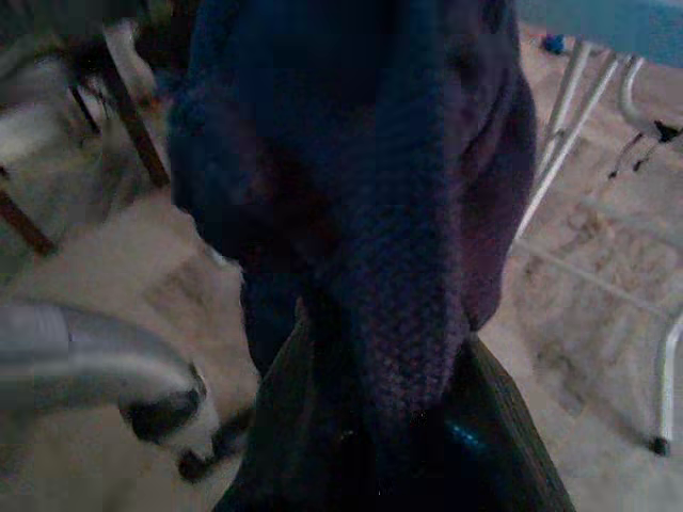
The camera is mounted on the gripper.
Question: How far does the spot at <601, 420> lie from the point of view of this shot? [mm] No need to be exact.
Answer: 806 millimetres

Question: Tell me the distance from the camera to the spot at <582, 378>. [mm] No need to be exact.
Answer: 854 millimetres

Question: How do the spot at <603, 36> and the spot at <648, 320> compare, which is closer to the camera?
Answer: The spot at <603, 36>

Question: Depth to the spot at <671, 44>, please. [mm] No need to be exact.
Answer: 352 millimetres

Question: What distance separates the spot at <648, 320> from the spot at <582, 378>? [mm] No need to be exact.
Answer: 216 millimetres

